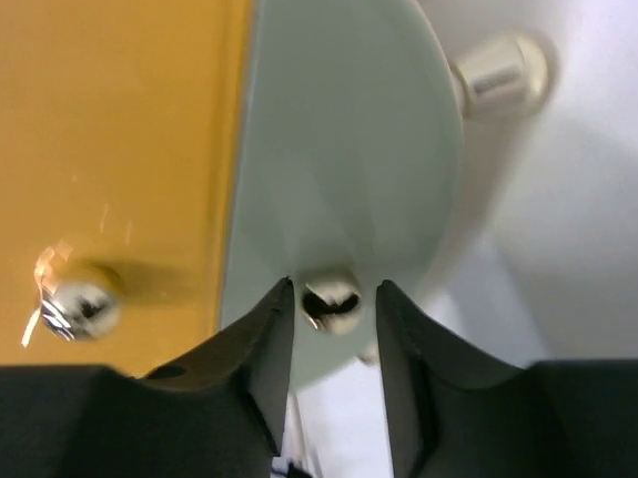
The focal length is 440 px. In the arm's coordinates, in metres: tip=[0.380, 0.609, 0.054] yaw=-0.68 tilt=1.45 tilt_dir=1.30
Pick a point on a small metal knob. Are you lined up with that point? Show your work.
Small metal knob: at (332, 298)
Where the gripper would land if lowered vertically: (335, 288)
Gap right in the image ≈ -0.001 m
Gap up in the image ≈ -0.003 m
Image right, in the arm's axes = (cos(yaw), sin(yaw)) = (cos(-0.68), sin(-0.68)) = (0.778, -0.629)
Image up, in the arm's axes = (-sin(yaw), cos(yaw)) = (0.629, 0.778)
Move = gap right × image right + gap up × image up = -0.001 × (0.778, -0.629) + (-0.003) × (0.629, 0.778) = (-0.003, -0.002) m
New position = tip + move = (0.380, 0.609) + (-0.003, -0.002) = (0.377, 0.607) m
Distance to move = √((-0.003)² + (-0.002)²) = 0.004 m
Lined up (within 0.02 m)? 0.004 < 0.02, so yes
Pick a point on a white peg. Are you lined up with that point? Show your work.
White peg: at (499, 68)
Where the gripper would land if lowered vertically: (335, 288)
Gap right in the image ≈ 0.050 m
Gap up in the image ≈ 0.062 m
Image right, in the arm's axes = (cos(yaw), sin(yaw)) = (cos(-0.68), sin(-0.68)) = (0.778, -0.629)
Image up, in the arm's axes = (-sin(yaw), cos(yaw)) = (0.629, 0.778)
Move = gap right × image right + gap up × image up = 0.050 × (0.778, -0.629) + 0.062 × (0.629, 0.778) = (0.078, 0.017) m
New position = tip + move = (0.380, 0.609) + (0.078, 0.017) = (0.458, 0.626) m
Distance to move = √(0.078² + 0.017²) = 0.080 m
Lined up (within 0.02 m)? 0.080 ≥ 0.02, so no
